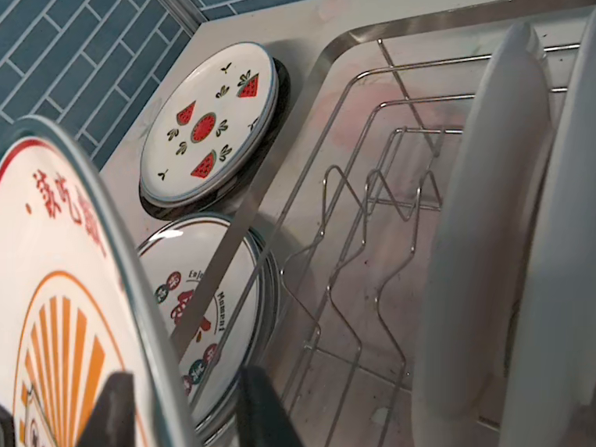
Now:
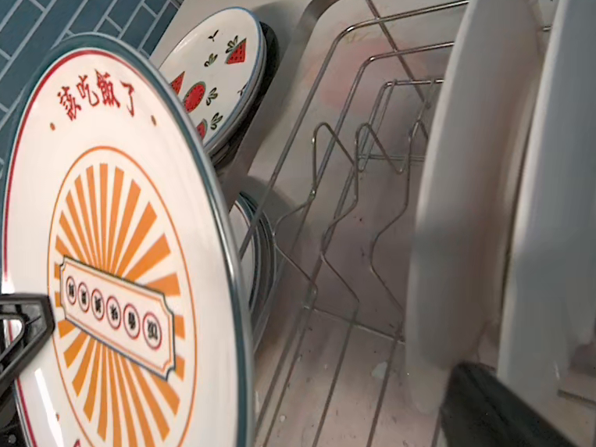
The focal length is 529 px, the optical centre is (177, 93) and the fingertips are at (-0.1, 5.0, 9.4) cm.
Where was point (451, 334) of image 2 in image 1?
[455, 386]
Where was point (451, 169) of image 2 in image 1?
[464, 226]
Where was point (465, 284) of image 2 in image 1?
[472, 336]
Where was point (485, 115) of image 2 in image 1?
[498, 176]
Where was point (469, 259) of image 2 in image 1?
[477, 311]
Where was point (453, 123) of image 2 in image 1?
[467, 183]
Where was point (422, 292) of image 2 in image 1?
[432, 343]
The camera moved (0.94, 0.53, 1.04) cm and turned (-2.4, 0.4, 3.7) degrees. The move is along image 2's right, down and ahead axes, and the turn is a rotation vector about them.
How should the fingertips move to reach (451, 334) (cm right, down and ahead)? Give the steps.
Match in image 1: (455, 386)
Lens distortion: small
Corrected for the turn = (455, 386) rotated by (2.4, -0.4, -3.7) degrees = (462, 339)
Shift in x = 462 - 451 = 11 px
Pixels from centre = 462 - 177 = 285 px
Depth = (focal length · move right - pixels from centre · move ahead) / shift = (529 · 0.94 - 285 · 1.04) / 11 = (497.26 - 296.4) / 11 = 200.86 / 11 = 18.3 cm
Right of the camera ≈ 9.4 cm
Down from the camera ≈ 7.8 cm
Offset = (right, down, depth) - fingertips = (9.4, 7.8, 18.3) - (-0.1, 5.0, 9.4) = (9.5, 2.8, 8.9) cm
If I closed now, would that point be between the fingertips? no
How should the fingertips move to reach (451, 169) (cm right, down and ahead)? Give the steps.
Match in image 1: (464, 226)
Lens distortion: small, but non-square pixels can throw off triangulation
Estimated depth ≈ 16.3 cm
Right of the camera = (x - centre x) · depth / focal length = (451 - 177) · 16.3 / 529 = 8.4 cm
Down from the camera = (y - centre y) · depth / focal length = (169 - 93) · 16.3 / 529 = 2.3 cm
Offset = (right, down, depth) - fingertips = (8.4, 2.3, 16.3) - (-0.1, 5.0, 9.4) = (8.5, -2.7, 6.9) cm
If I closed now, would that point be between the fingertips? no
